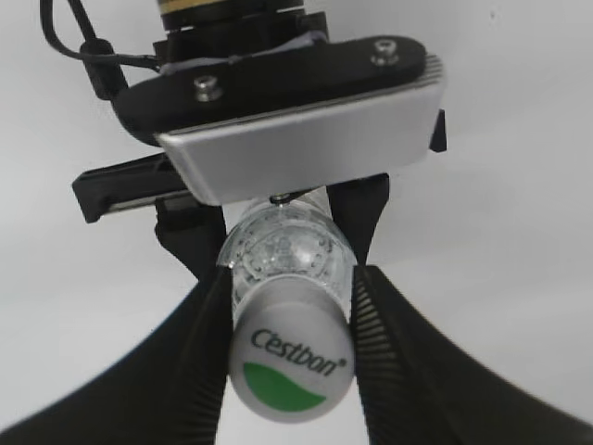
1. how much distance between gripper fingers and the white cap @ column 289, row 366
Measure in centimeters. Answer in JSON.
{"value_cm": 1.9}
